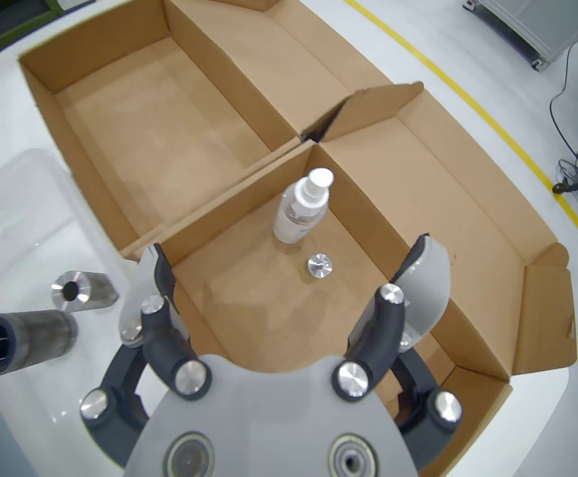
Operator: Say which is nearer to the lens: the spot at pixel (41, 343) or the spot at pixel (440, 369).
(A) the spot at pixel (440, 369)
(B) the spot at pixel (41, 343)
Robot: (B)
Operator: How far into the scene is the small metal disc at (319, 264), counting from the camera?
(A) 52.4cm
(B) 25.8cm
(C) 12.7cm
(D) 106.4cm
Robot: (B)
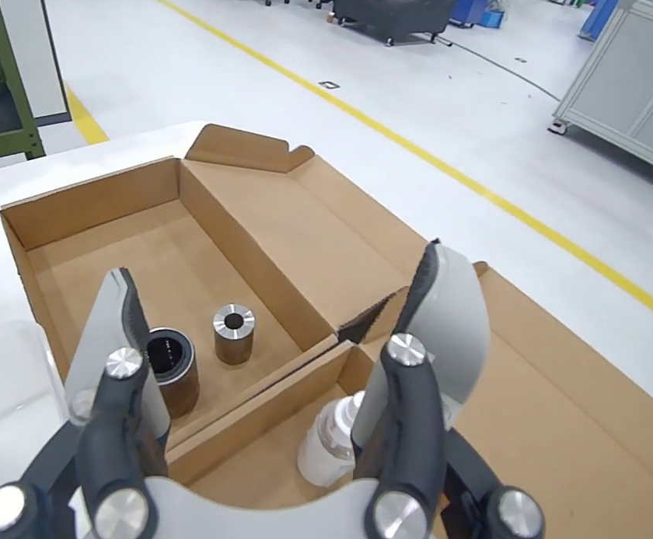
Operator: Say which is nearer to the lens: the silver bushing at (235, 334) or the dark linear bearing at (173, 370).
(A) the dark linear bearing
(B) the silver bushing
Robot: (A)
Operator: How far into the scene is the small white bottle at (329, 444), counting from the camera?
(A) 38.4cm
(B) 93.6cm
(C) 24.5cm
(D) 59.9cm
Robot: (C)
